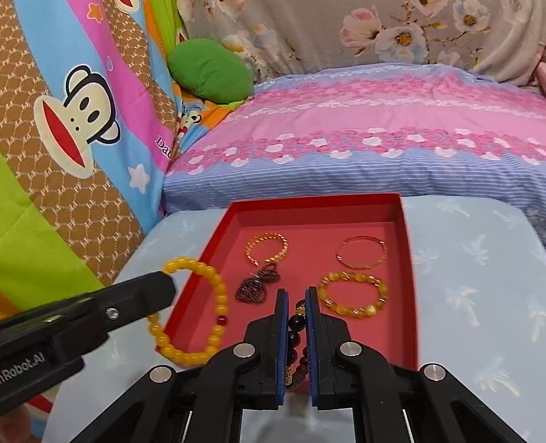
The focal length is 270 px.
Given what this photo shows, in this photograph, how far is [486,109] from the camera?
51.6cm

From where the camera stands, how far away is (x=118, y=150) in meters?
0.451

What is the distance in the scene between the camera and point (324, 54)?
960 millimetres

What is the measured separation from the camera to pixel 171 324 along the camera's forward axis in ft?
0.842

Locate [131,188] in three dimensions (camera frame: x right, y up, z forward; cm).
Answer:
(-27.5, 6.6, 47.2)

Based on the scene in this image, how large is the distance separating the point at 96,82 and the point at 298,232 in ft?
1.595

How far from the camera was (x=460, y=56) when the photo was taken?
75.2 cm

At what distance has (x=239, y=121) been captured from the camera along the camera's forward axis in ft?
2.440

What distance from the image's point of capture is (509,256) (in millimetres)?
237

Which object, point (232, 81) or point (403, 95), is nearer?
point (403, 95)

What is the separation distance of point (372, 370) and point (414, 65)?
115.9 centimetres

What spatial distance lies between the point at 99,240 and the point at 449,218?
554mm

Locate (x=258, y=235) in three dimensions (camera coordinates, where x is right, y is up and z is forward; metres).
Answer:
(-0.021, -0.020, 0.387)

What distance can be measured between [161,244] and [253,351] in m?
0.424

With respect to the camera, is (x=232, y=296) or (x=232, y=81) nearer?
(x=232, y=296)

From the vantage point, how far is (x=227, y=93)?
86.4cm

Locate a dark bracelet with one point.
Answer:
[296, 327]

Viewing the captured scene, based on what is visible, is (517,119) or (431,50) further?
(431,50)
